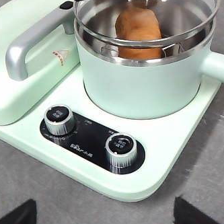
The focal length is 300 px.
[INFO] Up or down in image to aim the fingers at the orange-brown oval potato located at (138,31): Up
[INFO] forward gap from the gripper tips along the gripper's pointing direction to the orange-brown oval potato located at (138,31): 24.9 cm
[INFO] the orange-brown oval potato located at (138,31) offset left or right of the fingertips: Right 3.8 cm
